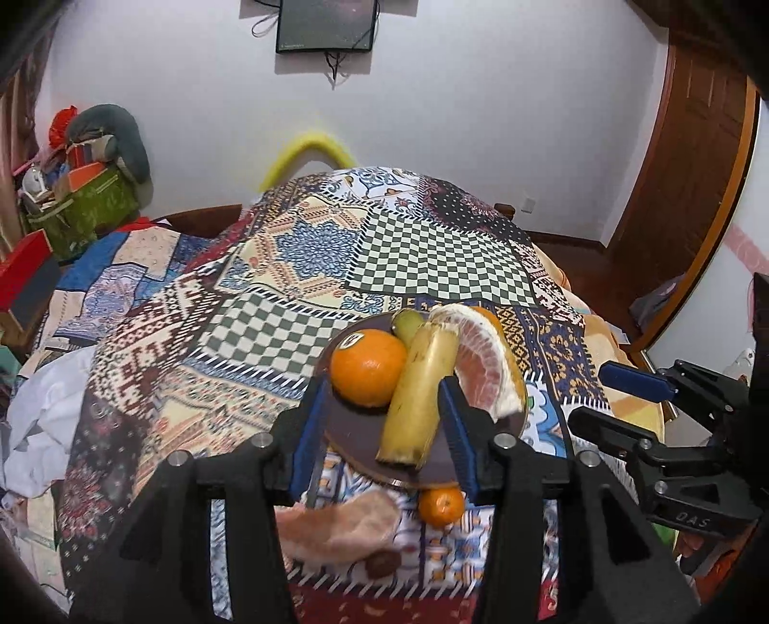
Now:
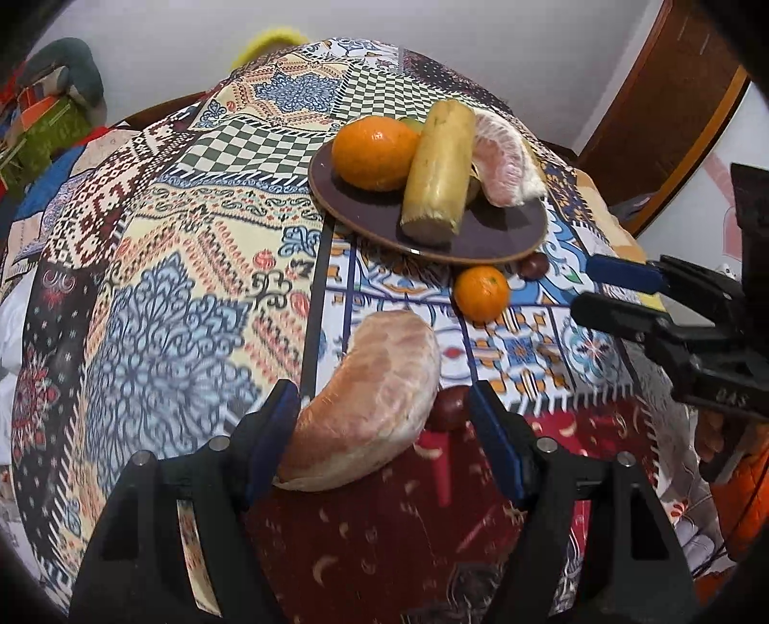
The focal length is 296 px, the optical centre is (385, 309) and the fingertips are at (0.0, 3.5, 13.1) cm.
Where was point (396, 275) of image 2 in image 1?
[374, 486]
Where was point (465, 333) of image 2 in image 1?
[423, 533]
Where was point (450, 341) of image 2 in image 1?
[408, 540]
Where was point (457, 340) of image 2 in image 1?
[415, 539]
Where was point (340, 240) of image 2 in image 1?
[333, 453]
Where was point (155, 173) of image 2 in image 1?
[185, 343]
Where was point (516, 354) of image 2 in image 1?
[463, 551]
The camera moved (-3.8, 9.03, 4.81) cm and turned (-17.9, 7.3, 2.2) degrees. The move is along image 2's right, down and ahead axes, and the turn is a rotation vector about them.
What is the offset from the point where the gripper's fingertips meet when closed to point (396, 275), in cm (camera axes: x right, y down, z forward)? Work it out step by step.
Match in image 1: (374, 486)
Lens distortion: too large to triangulate
Depth by eye ≈ 17.8 cm
Right of the camera = (x - centre x) * depth / focal length = (396 - 385) * 17.8 / 296 = 0.7 cm
Down from the camera = (y - centre y) * depth / focal length = (275 - 309) * 17.8 / 296 = -2.0 cm
Offset = (right, down, depth) - fingertips = (0.7, -2.0, 17.8) - (0.0, 3.5, 13.1) = (0.7, -5.5, 4.7) cm
Between the fingers? no
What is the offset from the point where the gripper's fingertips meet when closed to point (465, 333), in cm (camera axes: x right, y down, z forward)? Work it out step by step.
Match in image 1: (423, 533)
Lens distortion: too large to triangulate
Depth by eye ≈ 16.6 cm
Right of the camera = (x - centre x) * depth / focal length = (465 - 385) * 16.6 / 296 = 4.5 cm
Down from the camera = (y - centre y) * depth / focal length = (333 - 309) * 16.6 / 296 = 1.3 cm
Offset = (right, down, depth) - fingertips = (4.5, 1.3, 16.6) - (0.0, 3.5, 13.1) = (4.5, -2.2, 3.5) cm
Between the fingers? no
